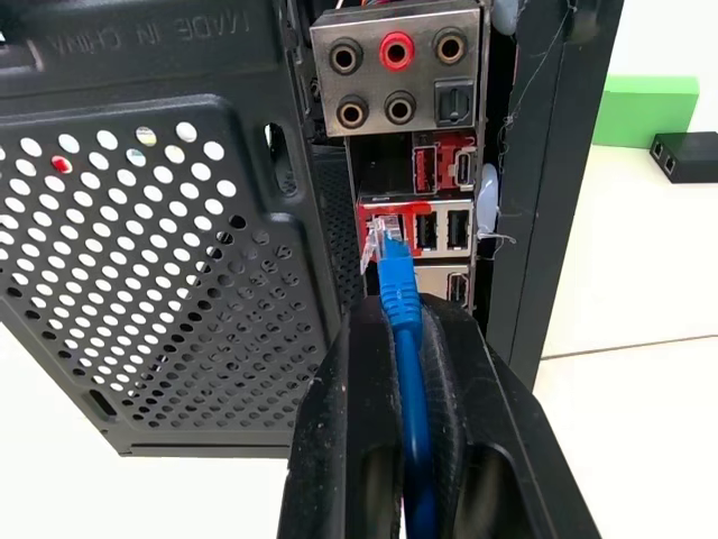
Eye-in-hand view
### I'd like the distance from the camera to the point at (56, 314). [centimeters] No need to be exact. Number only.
15

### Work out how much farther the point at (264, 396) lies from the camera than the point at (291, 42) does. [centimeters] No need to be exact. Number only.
8

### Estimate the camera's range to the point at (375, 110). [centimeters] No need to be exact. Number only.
11

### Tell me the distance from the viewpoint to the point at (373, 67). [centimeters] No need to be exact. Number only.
10

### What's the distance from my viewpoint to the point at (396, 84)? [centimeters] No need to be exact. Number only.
10

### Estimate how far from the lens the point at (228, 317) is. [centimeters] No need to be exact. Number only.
15

